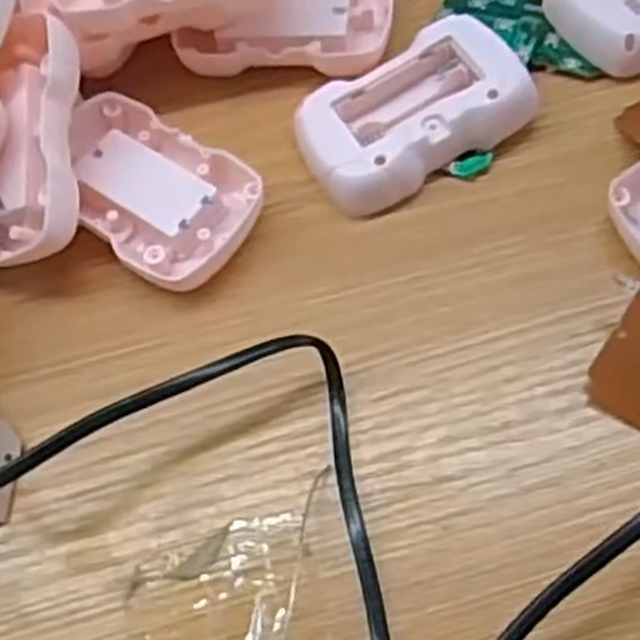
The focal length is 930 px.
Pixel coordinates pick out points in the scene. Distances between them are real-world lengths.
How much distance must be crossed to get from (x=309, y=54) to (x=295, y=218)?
0.070 metres

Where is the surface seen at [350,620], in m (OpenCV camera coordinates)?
(0.009, 0.088, 0.277)

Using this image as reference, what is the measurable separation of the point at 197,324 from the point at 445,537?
4.50 inches

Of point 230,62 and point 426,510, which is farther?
point 230,62

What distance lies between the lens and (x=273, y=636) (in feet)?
0.913

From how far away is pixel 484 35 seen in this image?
348mm

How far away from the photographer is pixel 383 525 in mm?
290

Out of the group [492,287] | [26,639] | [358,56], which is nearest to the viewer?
[26,639]

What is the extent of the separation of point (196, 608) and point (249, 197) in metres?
0.142

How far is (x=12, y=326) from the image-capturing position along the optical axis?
341mm

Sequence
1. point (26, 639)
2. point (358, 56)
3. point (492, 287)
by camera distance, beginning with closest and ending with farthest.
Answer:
1. point (26, 639)
2. point (492, 287)
3. point (358, 56)

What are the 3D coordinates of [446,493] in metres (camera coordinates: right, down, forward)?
(0.040, 0.054, 0.292)

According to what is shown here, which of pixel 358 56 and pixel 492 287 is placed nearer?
pixel 492 287

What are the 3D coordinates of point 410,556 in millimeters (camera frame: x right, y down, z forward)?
(28, 71, 284)

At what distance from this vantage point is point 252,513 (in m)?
0.296

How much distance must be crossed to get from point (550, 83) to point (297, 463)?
0.593 feet

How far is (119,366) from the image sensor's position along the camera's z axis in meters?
0.330

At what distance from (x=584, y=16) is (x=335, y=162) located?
11.7cm

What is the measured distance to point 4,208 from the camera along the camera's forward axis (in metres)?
0.335

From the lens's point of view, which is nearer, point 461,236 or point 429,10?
point 461,236

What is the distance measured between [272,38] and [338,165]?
7.2 cm

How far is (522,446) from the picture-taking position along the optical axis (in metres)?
0.296

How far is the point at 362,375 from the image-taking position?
0.315m
